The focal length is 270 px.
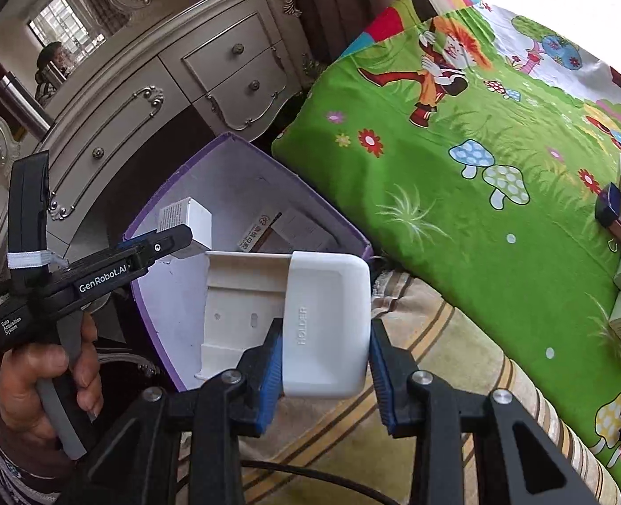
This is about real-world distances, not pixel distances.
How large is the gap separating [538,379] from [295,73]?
0.795 m

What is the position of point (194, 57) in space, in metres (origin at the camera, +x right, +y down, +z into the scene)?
(-0.247, -0.399, 0.419)

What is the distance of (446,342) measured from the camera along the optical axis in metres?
0.154

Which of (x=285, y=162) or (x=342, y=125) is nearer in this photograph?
(x=342, y=125)

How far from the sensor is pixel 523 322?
17.2cm

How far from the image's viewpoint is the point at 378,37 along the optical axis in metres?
0.275

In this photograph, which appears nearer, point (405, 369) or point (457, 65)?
point (405, 369)

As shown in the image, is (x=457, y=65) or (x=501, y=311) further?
(x=457, y=65)

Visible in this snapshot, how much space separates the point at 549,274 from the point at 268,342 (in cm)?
24.6

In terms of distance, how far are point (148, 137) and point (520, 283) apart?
2.247ft

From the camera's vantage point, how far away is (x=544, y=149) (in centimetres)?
22.4

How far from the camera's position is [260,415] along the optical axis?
67 millimetres

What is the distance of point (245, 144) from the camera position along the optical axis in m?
0.362

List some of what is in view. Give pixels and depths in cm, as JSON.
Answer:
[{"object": "green cartoon tablecloth", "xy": [457, 209], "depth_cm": 22.8}, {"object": "white plastic holder", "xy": [324, 329], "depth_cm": 10.5}, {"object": "purple box", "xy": [244, 187], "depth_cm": 46.5}, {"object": "striped cushion", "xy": [457, 378], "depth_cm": 13.3}]

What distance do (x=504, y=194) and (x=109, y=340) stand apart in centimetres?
129.6

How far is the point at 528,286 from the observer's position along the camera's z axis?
181 millimetres

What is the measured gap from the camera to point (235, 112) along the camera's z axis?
57.4 centimetres

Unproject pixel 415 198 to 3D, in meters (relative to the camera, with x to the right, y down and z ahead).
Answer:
(0.101, -0.053, 0.247)
